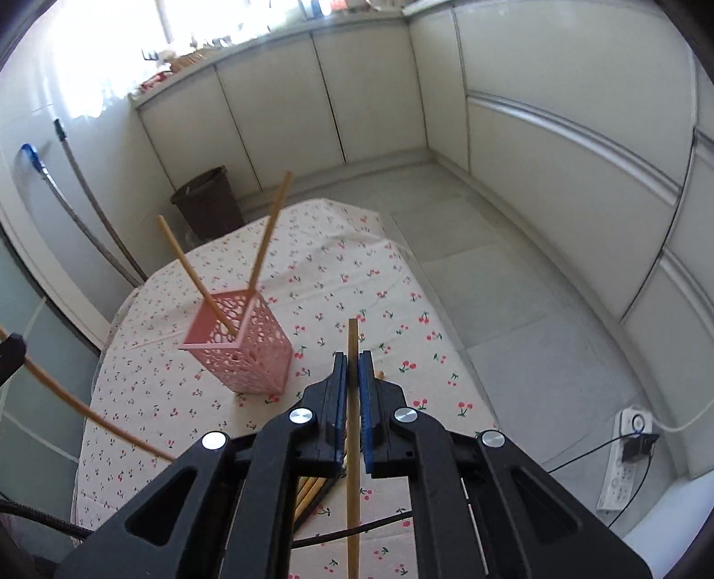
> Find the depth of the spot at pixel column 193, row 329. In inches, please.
9.6 in
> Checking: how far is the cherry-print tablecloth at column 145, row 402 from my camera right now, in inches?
11.9 in
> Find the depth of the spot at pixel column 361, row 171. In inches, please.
48.7 in
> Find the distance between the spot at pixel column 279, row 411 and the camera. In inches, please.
10.6 in
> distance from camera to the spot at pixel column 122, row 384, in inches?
13.0 in
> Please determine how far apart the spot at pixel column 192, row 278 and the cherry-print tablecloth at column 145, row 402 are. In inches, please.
9.0 in
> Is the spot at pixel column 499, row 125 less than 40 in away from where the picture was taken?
yes
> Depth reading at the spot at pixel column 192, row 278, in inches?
10.5 in
